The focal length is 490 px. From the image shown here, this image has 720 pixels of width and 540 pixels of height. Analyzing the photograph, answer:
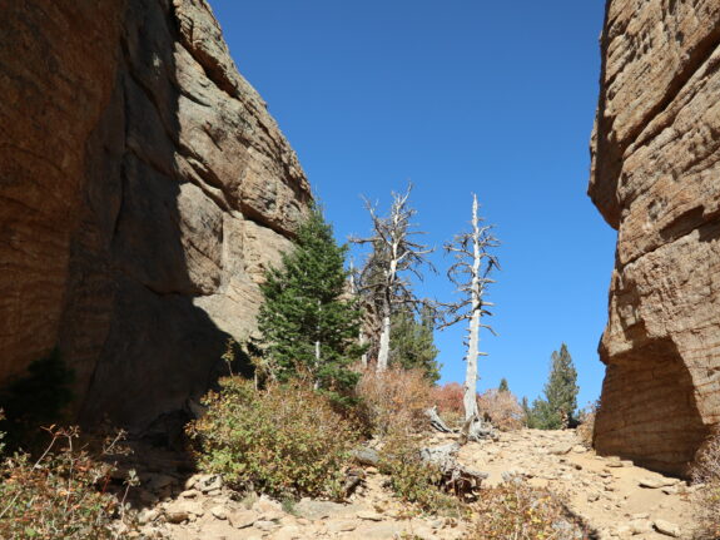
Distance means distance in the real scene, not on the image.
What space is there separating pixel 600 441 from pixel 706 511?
18.9ft

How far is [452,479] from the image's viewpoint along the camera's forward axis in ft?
33.9

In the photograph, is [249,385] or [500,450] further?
[500,450]

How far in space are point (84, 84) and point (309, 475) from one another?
341 inches

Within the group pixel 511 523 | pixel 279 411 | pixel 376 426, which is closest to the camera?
pixel 511 523

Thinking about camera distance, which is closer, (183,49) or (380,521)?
(380,521)

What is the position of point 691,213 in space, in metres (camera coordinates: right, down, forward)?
(6.45, -1.09, 9.19)

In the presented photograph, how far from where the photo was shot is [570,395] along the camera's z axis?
34418mm

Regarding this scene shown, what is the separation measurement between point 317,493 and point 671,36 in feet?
40.2

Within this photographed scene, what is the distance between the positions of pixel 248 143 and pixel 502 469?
19.5m

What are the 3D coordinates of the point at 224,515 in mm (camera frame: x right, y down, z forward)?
(-2385, 4364, 8927)

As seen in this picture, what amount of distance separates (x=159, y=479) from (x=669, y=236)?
11.3 meters

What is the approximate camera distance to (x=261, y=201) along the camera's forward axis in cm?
2535

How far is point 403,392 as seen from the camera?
18882mm

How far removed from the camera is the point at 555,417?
104 ft

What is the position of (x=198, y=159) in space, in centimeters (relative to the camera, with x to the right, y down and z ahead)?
(-690, -474, 2169)

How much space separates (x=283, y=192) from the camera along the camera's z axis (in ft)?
90.4

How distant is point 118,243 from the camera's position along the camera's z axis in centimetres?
1484

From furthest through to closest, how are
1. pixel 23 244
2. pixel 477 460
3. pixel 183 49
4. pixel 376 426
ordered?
pixel 183 49
pixel 376 426
pixel 477 460
pixel 23 244

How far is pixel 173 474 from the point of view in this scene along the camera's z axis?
10.4 metres

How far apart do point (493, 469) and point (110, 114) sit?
14.2 m

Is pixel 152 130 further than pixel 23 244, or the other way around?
pixel 152 130

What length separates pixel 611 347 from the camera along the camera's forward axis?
1149cm
